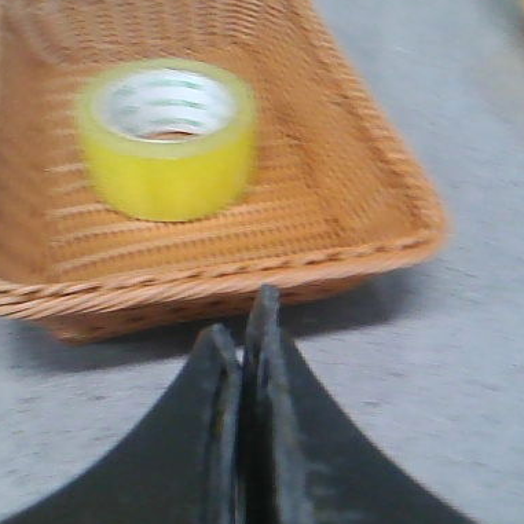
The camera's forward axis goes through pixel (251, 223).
[request] Please state where the tape is relative to the camera as three numbers (x, y, z) in centimeters, using axes x right, y down, z forward.
[reply] (-5.6, -6.9, 46.4)
